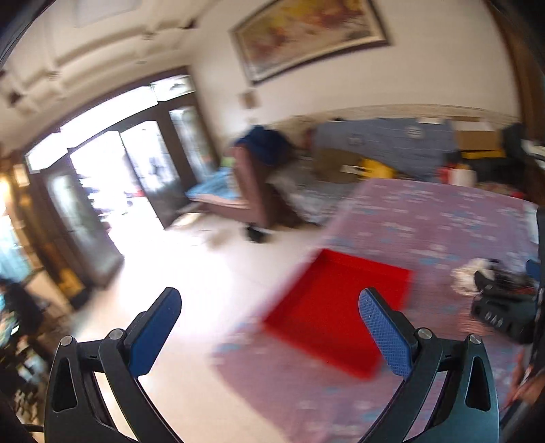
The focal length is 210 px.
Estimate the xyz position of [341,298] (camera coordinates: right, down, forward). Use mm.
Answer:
(145, 145, 400)

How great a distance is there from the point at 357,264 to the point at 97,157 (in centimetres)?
372.7

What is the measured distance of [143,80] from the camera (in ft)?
7.868

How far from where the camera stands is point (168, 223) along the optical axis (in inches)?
129.93

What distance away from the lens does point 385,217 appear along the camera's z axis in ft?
1.893

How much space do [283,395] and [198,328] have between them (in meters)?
1.353

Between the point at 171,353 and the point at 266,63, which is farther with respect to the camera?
the point at 266,63

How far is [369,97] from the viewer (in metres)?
1.560

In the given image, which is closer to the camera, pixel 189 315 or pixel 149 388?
pixel 149 388

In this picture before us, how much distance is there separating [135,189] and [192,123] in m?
1.520

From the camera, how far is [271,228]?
7.346 ft

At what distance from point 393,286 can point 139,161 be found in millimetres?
3569

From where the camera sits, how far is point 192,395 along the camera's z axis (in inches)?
36.01

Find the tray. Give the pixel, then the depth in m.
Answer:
[337, 307], 0.385 m

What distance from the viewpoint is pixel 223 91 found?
9.206 ft

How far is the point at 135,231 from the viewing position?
3143 mm

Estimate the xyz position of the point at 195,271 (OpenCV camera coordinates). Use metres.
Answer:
(-0.775, 0.446, 2.009)

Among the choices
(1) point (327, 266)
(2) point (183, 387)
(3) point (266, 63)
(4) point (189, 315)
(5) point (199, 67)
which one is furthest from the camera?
(5) point (199, 67)
